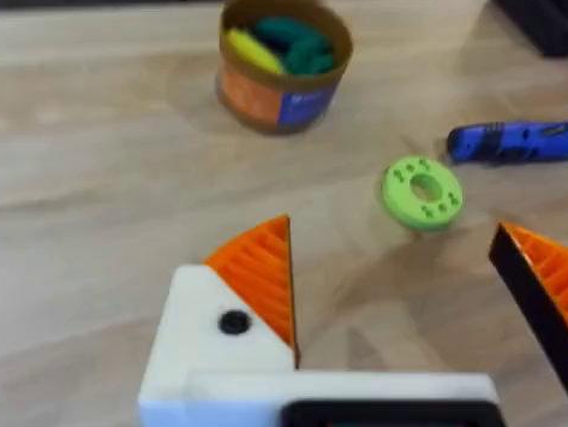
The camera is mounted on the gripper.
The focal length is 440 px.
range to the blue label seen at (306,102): 17.6 in
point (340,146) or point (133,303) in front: point (133,303)
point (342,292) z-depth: 16.3 in
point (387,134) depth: 21.0 in
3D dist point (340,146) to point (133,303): 11.1 in
